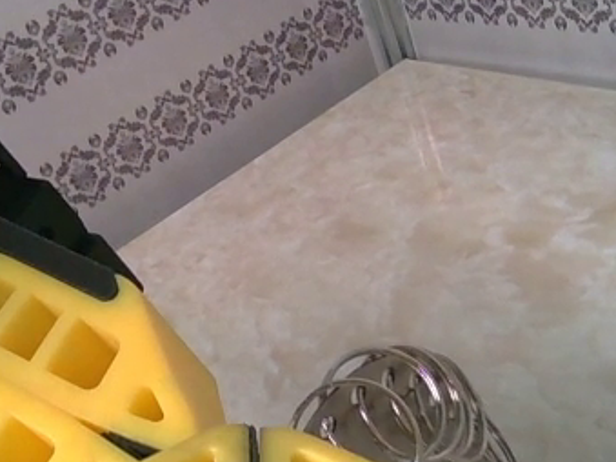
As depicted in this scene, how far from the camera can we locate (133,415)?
0.366 feet

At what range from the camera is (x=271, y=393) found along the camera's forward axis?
1.641 feet

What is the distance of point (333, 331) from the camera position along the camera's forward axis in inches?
20.83

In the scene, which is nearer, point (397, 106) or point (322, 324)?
point (322, 324)

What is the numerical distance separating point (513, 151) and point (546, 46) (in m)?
0.173

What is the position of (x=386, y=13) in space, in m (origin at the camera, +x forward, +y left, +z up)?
(0.893, -0.097, 0.272)

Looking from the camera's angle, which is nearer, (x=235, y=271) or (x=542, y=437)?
(x=542, y=437)

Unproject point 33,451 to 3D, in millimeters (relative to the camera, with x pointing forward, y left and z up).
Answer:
(113, 44, -35)

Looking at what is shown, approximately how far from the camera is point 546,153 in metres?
0.620

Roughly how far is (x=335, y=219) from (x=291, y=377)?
0.186 meters

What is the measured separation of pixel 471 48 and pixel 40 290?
77.9cm

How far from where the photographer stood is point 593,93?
2.206ft

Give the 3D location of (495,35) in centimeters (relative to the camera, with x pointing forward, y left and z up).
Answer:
(79.4, -20.5, 21.5)

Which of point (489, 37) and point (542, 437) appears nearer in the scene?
point (542, 437)

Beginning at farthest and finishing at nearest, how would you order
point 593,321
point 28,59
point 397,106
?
point 397,106 > point 28,59 > point 593,321

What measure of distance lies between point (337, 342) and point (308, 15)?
47.7 centimetres

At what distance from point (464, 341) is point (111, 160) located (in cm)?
44.9

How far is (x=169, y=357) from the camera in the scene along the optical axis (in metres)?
0.119

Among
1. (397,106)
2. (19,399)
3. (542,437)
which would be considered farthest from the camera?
(397,106)

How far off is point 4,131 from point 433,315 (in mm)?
459

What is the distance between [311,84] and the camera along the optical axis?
88.5cm

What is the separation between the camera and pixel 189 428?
110mm

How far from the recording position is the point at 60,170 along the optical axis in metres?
0.736
